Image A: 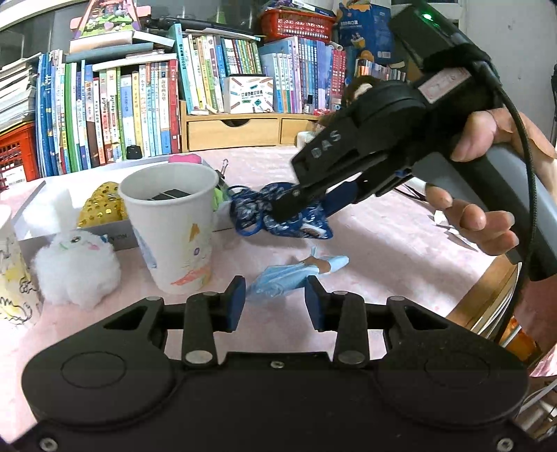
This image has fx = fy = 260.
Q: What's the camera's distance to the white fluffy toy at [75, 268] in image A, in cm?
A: Approximately 16 cm.
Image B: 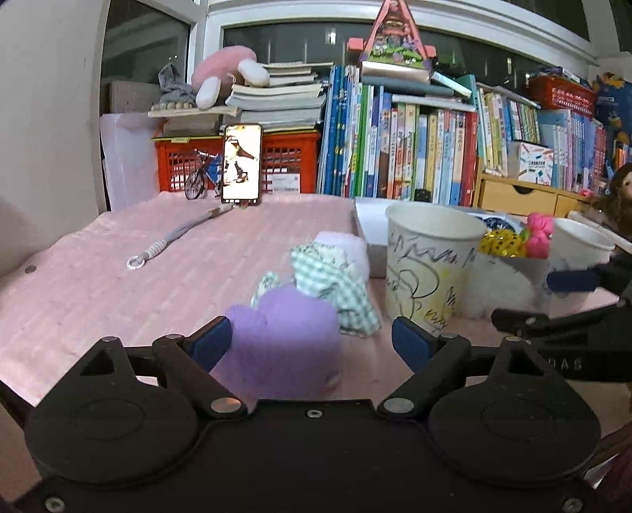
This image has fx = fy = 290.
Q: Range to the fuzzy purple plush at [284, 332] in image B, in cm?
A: Approximately 15 cm.
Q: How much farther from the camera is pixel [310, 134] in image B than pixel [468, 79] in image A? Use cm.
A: 47 cm.
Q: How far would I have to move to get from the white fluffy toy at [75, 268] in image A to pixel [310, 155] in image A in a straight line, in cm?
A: Approximately 19 cm.
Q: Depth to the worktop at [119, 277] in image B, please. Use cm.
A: Approximately 27 cm.
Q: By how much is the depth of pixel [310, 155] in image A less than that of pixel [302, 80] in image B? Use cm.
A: 40 cm.
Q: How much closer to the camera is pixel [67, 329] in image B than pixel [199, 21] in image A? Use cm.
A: 32 cm.
